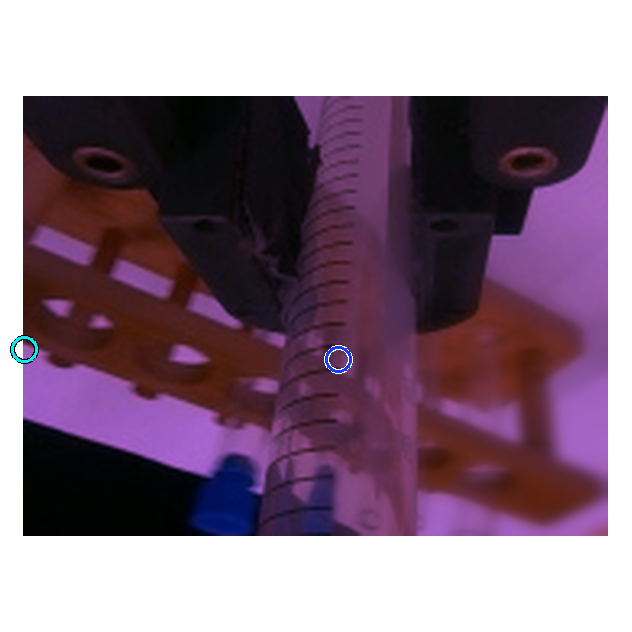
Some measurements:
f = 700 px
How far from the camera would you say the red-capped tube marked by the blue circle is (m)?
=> Around 0.076 m.
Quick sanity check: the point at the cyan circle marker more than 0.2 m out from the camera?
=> Yes.
